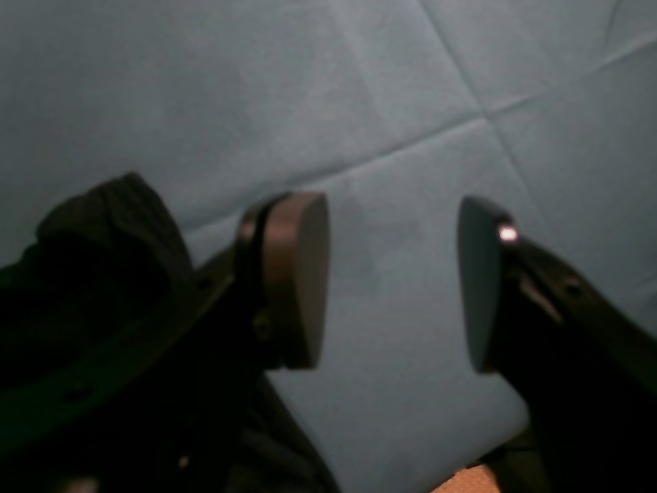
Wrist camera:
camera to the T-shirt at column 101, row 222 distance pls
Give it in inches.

8.2 inches

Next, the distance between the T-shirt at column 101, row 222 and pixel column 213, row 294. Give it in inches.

6.1 inches

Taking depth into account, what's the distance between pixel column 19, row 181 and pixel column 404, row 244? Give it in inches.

8.4 inches

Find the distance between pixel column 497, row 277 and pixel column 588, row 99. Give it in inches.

10.1 inches

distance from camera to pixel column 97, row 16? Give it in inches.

10.9 inches

